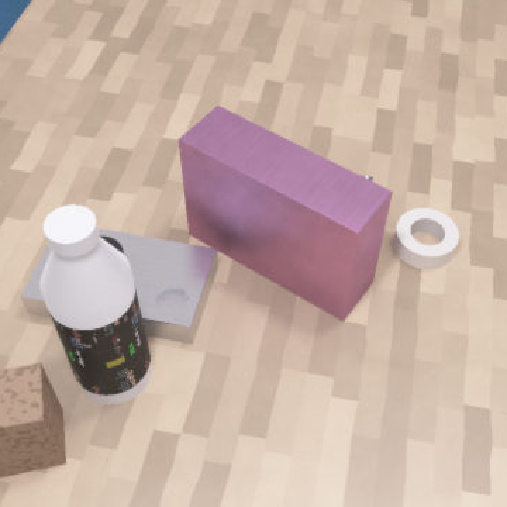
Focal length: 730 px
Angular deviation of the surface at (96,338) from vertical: 0 deg
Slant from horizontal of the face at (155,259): 0 deg
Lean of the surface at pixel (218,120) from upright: 90 deg
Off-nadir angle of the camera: 38 deg
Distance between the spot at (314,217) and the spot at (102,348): 17.6 cm
